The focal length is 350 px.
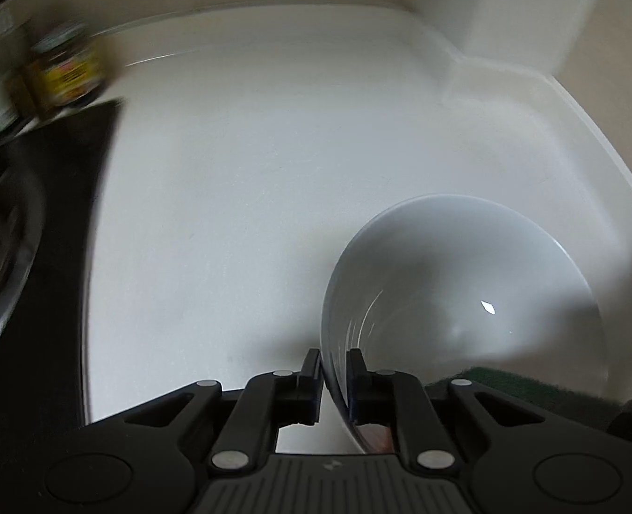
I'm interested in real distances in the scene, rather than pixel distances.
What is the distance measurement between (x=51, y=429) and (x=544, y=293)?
1.044 ft

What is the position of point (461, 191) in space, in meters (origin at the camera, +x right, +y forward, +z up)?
(0.121, 0.273, 0.057)

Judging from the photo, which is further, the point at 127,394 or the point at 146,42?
the point at 146,42

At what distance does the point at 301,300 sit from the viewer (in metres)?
0.220

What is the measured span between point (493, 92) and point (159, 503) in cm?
39.8

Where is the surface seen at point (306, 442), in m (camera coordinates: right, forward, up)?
(-0.006, 0.176, -0.103)

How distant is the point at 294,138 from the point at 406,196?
0.104 metres

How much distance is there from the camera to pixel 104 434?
0.061 metres

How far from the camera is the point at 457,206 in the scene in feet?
0.564

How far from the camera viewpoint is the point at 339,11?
32.3 cm

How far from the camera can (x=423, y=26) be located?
0.309 m

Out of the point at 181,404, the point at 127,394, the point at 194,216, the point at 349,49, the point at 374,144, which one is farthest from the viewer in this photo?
the point at 349,49

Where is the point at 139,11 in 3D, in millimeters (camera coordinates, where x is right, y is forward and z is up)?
(-174, 247, 242)

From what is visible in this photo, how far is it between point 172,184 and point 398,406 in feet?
0.783

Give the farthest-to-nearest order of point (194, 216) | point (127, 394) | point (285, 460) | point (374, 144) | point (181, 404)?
point (374, 144) > point (194, 216) > point (127, 394) > point (181, 404) > point (285, 460)

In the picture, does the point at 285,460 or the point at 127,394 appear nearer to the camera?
the point at 285,460

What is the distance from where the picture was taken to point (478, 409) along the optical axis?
0.237 ft

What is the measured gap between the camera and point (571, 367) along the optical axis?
145 mm

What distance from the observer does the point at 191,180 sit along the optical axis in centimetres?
25.7

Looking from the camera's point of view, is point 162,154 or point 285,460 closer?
point 285,460

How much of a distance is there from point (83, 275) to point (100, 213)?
53 mm

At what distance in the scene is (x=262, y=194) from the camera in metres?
0.255

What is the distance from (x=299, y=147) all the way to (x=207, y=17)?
18.6 cm
